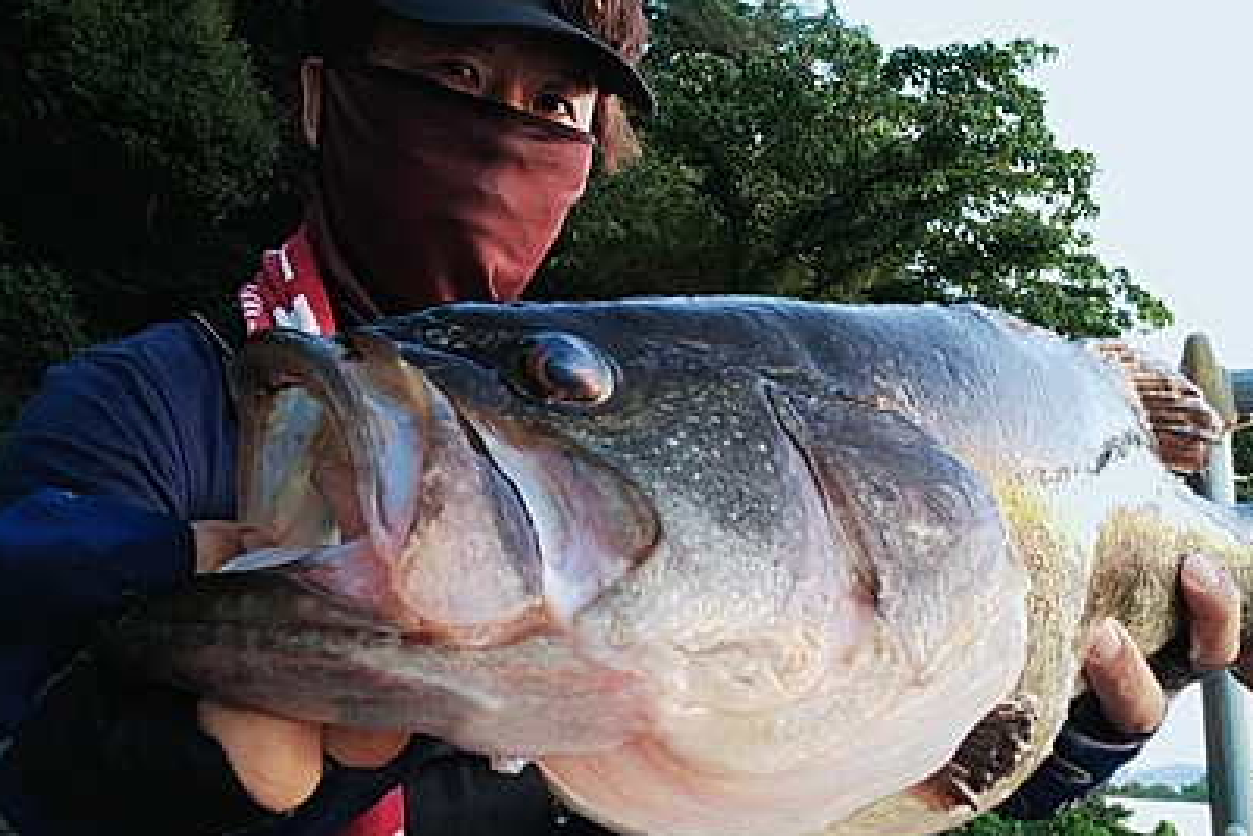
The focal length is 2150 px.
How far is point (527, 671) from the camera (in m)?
0.805
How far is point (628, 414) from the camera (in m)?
0.884
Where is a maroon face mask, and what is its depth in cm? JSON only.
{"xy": [433, 192], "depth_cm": 124.1}
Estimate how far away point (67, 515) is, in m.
0.905
